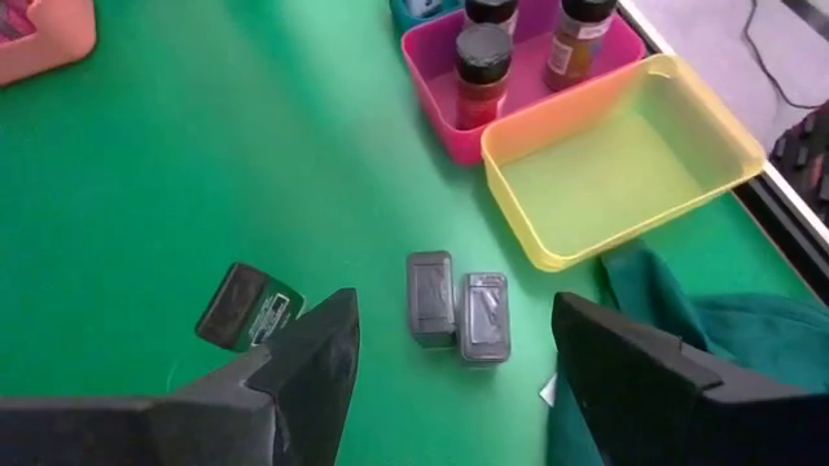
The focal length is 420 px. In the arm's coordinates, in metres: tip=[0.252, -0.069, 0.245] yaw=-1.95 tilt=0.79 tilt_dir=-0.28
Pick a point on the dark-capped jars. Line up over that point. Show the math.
Dark-capped jars: pixel (483, 57)
Spot straight below the gripper: (462, 388)
Error right in the picture ≈ 0.024 m
Error up in the picture ≈ 0.226 m
Picture right, in the arm's axes = (cos(yaw), sin(yaw)) = (cos(-1.95), sin(-1.95)) = (-0.370, -0.929)
Picture up, in the arm's axes = (-sin(yaw), cos(yaw)) = (0.929, -0.370)
Move = error right * picture right + error up * picture up = 0.024 * (-0.370, -0.929) + 0.226 * (0.929, -0.370) = (0.201, -0.106) m
Goal = tip + move = (0.252, -0.069) + (0.201, -0.106) = (0.453, -0.175) m
Distance to move = sqrt(0.201^2 + (-0.106)^2) = 0.227 m
Lined up already (within 0.02 m)? 0.227 >= 0.02, so no
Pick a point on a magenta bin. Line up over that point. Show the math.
Magenta bin: pixel (441, 52)
Spot straight below the gripper: (462, 388)
Error right in the picture ≈ -0.011 m
Error up in the picture ≈ 0.312 m
Picture right, in the arm's axes = (cos(yaw), sin(yaw)) = (cos(-1.95), sin(-1.95)) = (-0.370, -0.929)
Picture up, in the arm's axes = (-sin(yaw), cos(yaw)) = (0.929, -0.370)
Move = error right * picture right + error up * picture up = -0.011 * (-0.370, -0.929) + 0.312 * (0.929, -0.370) = (0.294, -0.105) m
Goal = tip + move = (0.252, -0.069) + (0.294, -0.105) = (0.546, -0.174) m
Distance to move = sqrt(0.294^2 + (-0.105)^2) = 0.312 m
Lined up already (within 0.02 m)? 0.312 >= 0.02, so no
